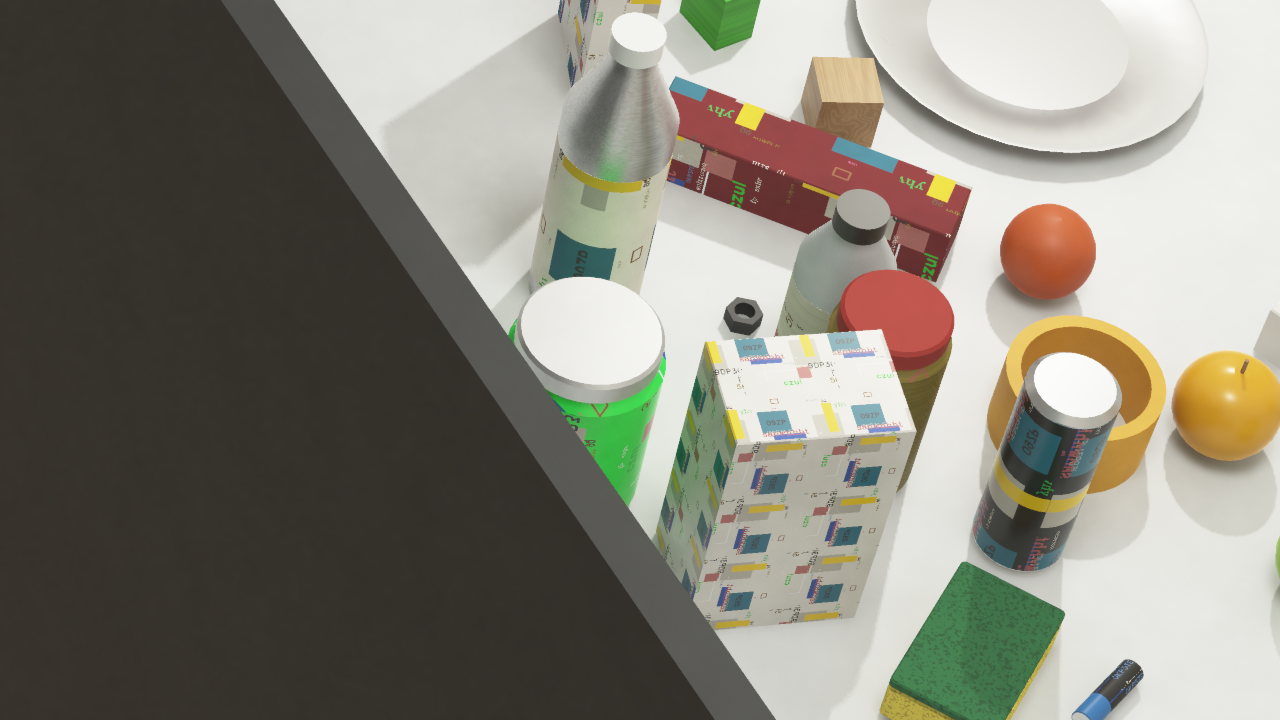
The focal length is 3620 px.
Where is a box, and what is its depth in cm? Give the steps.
Pixel: (785, 476)
Opposite edges: (677, 448), (891, 503)
Span in the image = sqrt((891 - 677)**2 + (503 - 448)**2) = 221 px
True span ~ 11.8 cm
Depth = focal length * true span / span in the image = 3620 * 11.8 / 221 = 193.3 cm
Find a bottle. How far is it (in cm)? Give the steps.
Pixel: (609, 164)
Opposite edges: (554, 147), (668, 171)
Span in the image = sqrt((668 - 554)**2 + (171 - 147)**2) = 116 px
True span ~ 6.5 cm
Depth = focal length * true span / span in the image = 3620 * 6.5 / 116 = 202.8 cm
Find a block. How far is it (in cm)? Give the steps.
Pixel: (843, 98)
Opposite edges: (805, 85), (882, 106)
Span in the image = sqrt((882 - 805)**2 + (106 - 85)**2) = 80 px
True span ~ 5.0 cm
Depth = focal length * true span / span in the image = 3620 * 5.0 / 80 = 226.2 cm
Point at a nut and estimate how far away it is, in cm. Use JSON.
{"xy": [744, 309], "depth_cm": 210.7}
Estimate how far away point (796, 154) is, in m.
2.15
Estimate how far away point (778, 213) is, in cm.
215.7
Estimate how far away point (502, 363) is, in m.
1.35
